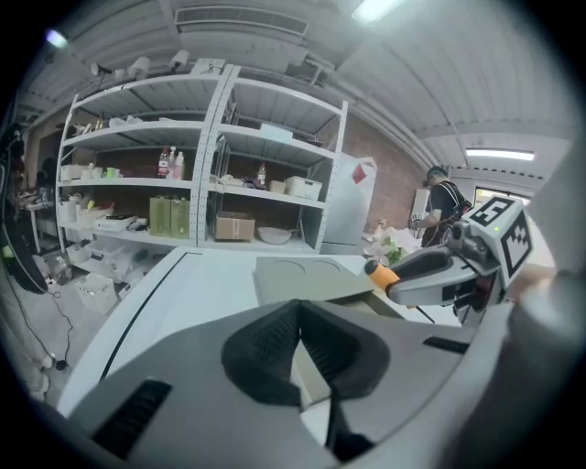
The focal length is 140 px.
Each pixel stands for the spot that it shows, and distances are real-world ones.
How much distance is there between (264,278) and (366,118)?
258.4cm

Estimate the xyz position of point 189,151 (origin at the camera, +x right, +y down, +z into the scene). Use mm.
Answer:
(-1125, -891, 1141)

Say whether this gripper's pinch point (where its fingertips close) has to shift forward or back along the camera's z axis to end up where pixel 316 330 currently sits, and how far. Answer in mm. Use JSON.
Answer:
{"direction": "back", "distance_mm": 23}

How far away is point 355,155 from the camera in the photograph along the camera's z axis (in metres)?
1.81

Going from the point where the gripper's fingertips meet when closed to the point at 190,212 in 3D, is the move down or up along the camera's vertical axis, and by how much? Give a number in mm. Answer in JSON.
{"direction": "up", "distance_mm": 208}

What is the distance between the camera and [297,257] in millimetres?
392

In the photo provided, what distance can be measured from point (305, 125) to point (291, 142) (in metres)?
0.69

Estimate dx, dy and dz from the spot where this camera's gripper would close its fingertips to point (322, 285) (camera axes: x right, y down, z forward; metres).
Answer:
(0.049, 0.052, 0.163)

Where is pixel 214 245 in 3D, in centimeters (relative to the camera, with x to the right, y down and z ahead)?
(-58.6, 7.7, 92.7)

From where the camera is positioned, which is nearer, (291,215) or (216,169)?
(216,169)

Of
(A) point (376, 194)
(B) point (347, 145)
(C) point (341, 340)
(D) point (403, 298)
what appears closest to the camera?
(C) point (341, 340)

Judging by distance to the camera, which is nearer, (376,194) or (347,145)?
(347,145)

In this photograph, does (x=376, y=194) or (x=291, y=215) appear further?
(x=376, y=194)

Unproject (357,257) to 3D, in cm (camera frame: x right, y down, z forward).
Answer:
(31.4, 11.7, 65.3)

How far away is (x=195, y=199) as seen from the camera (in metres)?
0.81

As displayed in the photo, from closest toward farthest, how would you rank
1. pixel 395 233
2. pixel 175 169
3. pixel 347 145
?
pixel 395 233 < pixel 175 169 < pixel 347 145

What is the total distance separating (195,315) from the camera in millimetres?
184

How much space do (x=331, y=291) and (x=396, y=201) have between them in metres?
2.96

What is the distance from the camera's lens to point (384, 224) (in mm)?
2029

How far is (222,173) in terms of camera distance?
4.286 ft

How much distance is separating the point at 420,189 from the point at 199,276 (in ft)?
13.76

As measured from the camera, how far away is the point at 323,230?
1190 millimetres

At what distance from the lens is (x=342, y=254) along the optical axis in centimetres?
137.7

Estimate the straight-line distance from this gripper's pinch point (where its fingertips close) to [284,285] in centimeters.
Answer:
15.0

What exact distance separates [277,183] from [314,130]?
96.6cm

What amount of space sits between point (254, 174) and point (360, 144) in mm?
1658

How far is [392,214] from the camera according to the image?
7.852 feet
